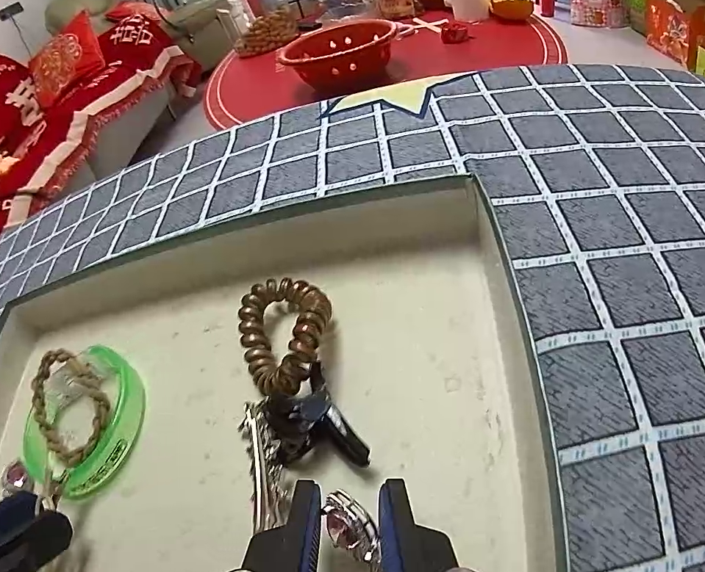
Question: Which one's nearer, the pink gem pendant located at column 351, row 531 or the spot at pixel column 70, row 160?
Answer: The pink gem pendant located at column 351, row 531

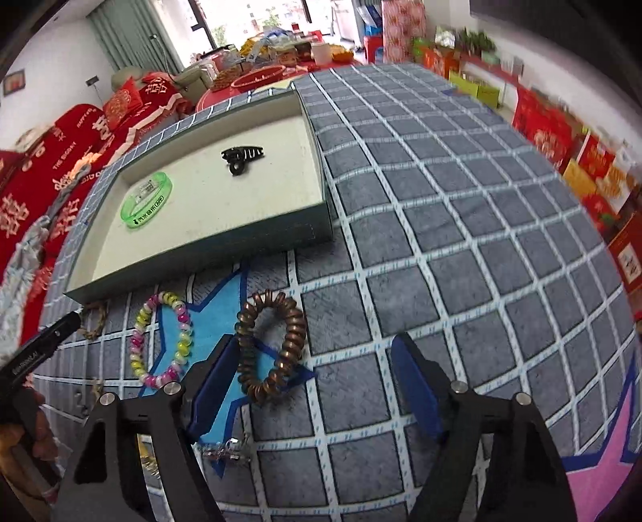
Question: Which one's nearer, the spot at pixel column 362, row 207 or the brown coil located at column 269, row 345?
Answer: The brown coil located at column 269, row 345

